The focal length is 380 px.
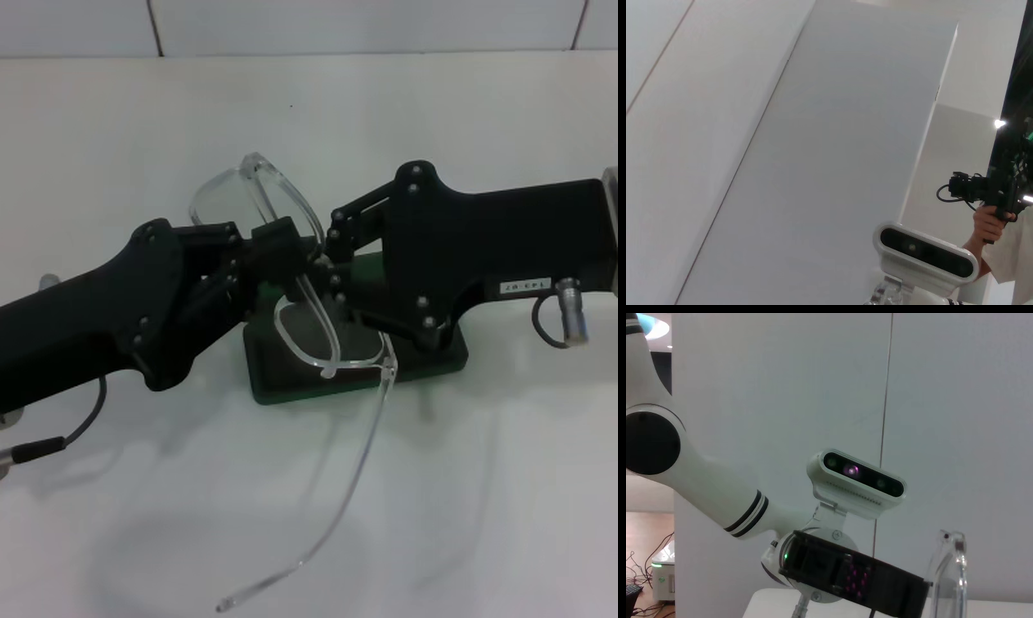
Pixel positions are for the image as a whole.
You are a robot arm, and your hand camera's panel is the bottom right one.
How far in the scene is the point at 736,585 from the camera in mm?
775

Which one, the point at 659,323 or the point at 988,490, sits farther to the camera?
the point at 659,323

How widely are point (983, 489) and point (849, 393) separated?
308mm

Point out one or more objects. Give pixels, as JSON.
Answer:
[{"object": "glasses", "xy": [949, 566]}]

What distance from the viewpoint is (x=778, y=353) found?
688mm

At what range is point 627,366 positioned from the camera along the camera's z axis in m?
0.345

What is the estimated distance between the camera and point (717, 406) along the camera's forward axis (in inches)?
28.02

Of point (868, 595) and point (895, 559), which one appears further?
point (895, 559)

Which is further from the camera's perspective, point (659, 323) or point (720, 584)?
point (659, 323)

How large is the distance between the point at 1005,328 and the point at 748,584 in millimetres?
668

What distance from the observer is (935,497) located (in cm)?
72.8

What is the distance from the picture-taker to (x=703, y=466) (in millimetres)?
357

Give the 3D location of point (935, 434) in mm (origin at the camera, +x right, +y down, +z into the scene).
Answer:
(184, -58, 701)

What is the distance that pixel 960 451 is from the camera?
70.6 centimetres

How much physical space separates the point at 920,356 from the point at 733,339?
332 millimetres

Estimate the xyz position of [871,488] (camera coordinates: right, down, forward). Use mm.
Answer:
(34, 20, 341)

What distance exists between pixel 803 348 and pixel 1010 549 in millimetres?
540

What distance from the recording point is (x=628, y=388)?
34.9 centimetres
